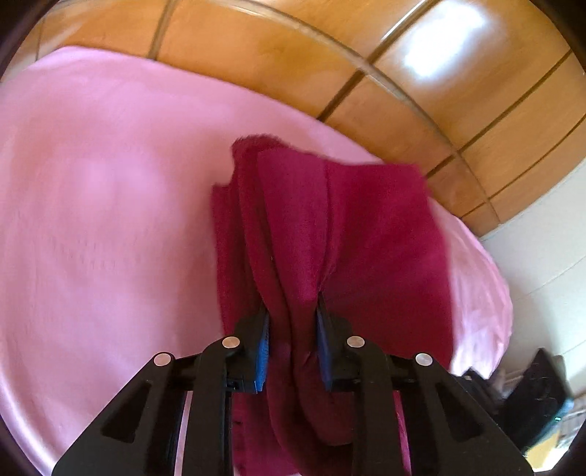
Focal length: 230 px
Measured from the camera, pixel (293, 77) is 13.4 inches away.
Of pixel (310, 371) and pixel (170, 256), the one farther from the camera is pixel (170, 256).
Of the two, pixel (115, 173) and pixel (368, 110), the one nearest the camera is pixel (115, 173).
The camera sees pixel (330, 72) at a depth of 13.1 inches.
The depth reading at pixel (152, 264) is 4.8 inches.
